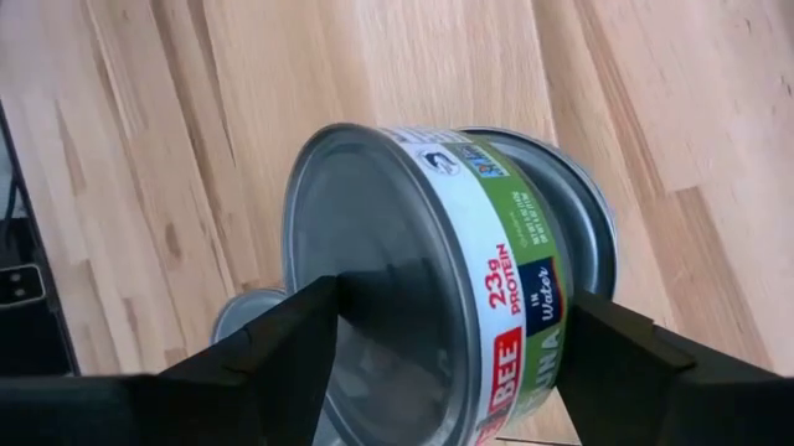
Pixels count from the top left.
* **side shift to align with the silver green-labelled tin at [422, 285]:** left by 0.7 cm
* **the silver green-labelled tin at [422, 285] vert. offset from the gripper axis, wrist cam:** up by 1.4 cm
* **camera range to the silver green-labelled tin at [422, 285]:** 8.3 cm
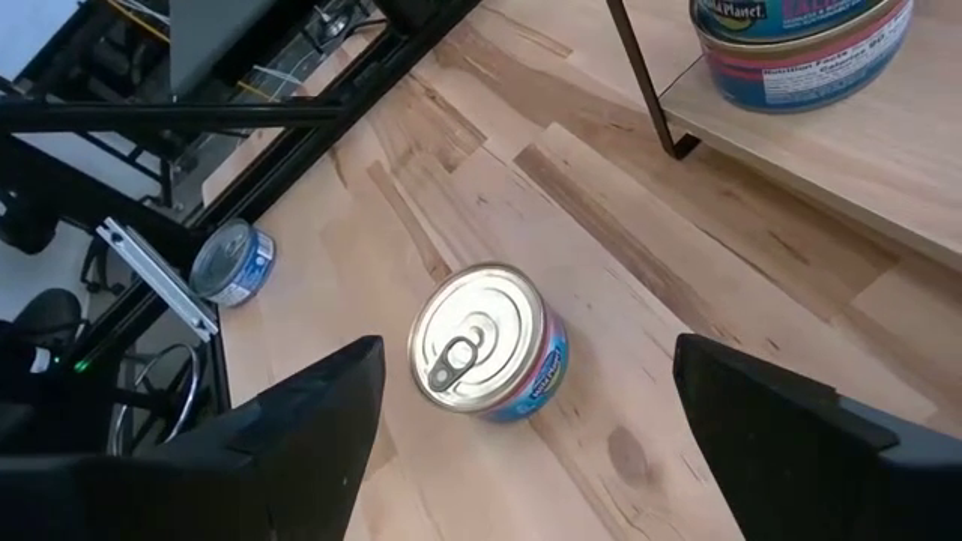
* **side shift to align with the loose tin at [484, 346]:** left by 1.4 cm
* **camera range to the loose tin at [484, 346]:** 25.1 cm
